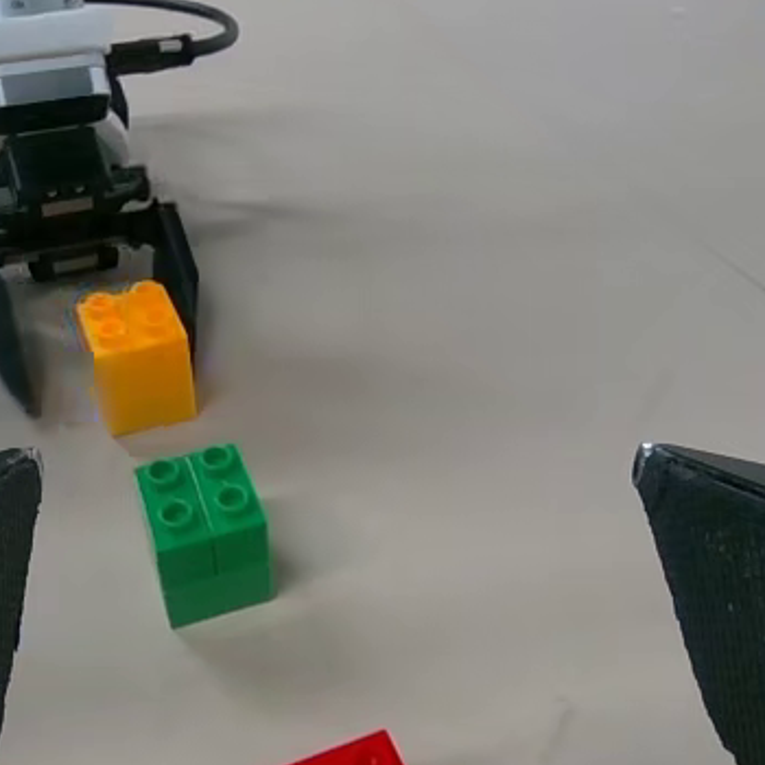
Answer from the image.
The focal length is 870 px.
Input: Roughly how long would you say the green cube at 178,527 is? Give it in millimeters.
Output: That's around 34 mm.
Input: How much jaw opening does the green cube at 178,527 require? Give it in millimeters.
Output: Somewhere near 14 mm.
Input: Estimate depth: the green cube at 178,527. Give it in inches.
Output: Around 8.8 in.
